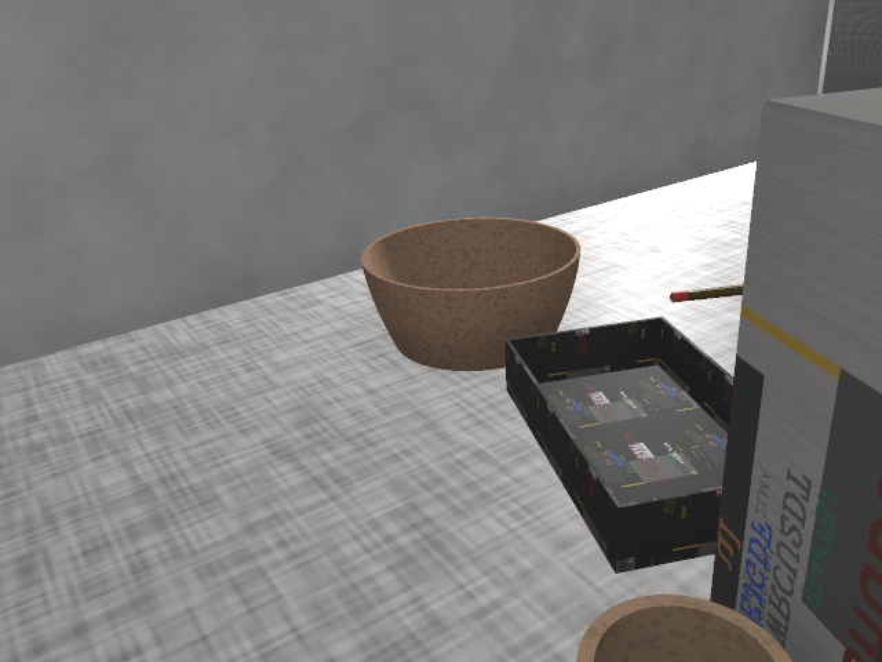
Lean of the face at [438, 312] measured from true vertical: 11 degrees
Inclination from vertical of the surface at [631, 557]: 0 degrees
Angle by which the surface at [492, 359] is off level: 69 degrees
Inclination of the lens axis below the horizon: 25 degrees
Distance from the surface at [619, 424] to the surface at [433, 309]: 12.5 centimeters
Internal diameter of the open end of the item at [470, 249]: 13.7 centimeters
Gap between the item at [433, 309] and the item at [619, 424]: 1.5 centimeters
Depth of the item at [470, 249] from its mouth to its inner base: 5.8 centimeters
